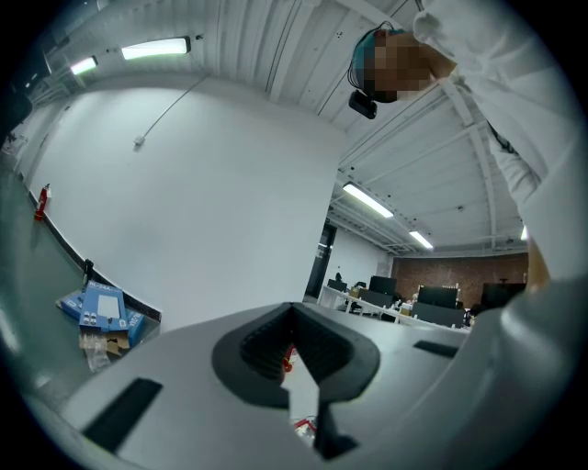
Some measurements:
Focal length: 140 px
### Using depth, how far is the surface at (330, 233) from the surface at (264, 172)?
11.5 ft

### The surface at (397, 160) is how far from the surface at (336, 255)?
9.7 ft

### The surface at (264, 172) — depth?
3.5 ft

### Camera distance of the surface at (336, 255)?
13.1 ft

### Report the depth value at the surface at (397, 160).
5.2 ft

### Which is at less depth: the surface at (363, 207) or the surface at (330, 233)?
the surface at (363, 207)

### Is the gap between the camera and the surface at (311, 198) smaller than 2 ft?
no

